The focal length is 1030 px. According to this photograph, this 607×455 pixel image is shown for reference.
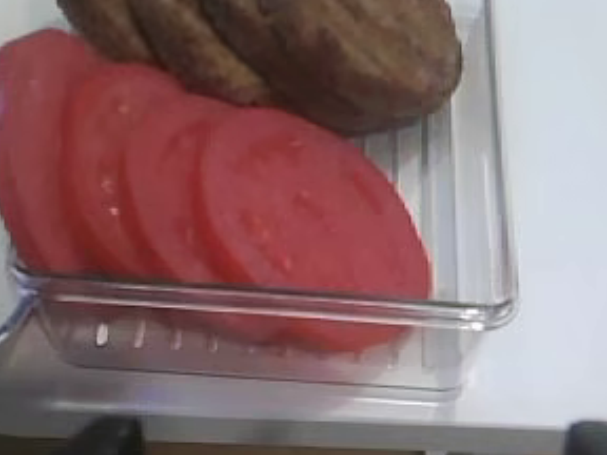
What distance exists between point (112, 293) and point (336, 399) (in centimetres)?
7.6

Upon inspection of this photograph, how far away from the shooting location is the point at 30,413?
0.969ft

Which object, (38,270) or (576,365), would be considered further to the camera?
(576,365)

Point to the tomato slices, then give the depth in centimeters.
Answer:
[207, 188], 28.1 centimeters

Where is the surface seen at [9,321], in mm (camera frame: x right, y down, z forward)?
(-79, 25, 280)

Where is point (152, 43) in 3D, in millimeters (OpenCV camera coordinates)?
(-45, -56, 320)

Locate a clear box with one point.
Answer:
(481, 232)

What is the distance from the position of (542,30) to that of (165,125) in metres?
0.182

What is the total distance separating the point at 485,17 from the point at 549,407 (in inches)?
6.43

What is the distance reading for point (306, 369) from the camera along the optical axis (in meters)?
0.300

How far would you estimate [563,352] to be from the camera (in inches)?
12.42

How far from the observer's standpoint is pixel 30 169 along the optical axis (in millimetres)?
266

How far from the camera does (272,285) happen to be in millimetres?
276

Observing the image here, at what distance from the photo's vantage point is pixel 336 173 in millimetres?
321

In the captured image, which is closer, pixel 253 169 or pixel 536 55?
pixel 253 169

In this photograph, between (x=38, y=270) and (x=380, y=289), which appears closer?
(x=38, y=270)

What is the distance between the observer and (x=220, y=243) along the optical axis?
0.274m

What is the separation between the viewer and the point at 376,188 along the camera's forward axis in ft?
1.076

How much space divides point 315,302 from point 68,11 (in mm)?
119
